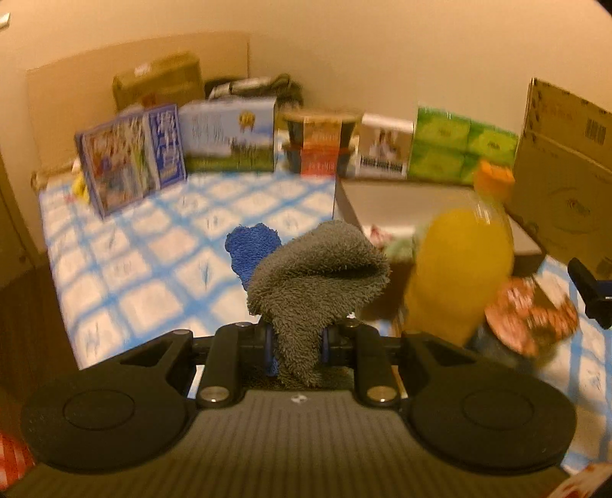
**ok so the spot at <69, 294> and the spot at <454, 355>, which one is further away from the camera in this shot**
The spot at <69, 294>.

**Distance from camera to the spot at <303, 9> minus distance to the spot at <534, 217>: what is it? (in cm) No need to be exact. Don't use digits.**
Sixty-three centimetres.

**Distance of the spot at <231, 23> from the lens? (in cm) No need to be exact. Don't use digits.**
One hundred thirty-six centimetres.

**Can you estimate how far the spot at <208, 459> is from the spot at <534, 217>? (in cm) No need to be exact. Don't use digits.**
Seventy-eight centimetres.

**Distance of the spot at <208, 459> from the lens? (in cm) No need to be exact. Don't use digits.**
Four centimetres.

